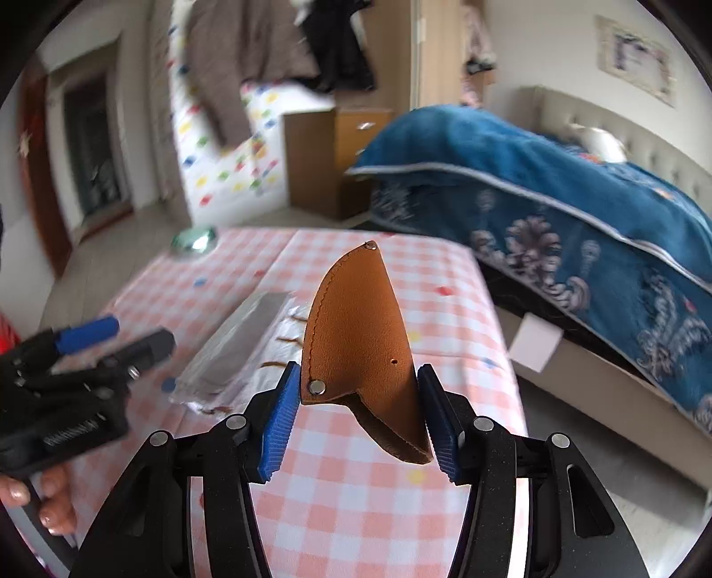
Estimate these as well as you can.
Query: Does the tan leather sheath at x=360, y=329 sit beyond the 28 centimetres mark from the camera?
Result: no
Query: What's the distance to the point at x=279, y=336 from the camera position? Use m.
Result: Maybe 0.208 metres.
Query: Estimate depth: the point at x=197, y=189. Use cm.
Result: The camera is 111.4 centimetres from the point at x=197, y=189.
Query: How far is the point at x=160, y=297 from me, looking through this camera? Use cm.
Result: Somewhere near 24.7 centimetres.
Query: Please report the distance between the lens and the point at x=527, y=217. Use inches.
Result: Somewhere near 13.2 inches.
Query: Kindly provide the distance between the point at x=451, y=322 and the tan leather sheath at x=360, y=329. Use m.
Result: The distance is about 0.135 metres.
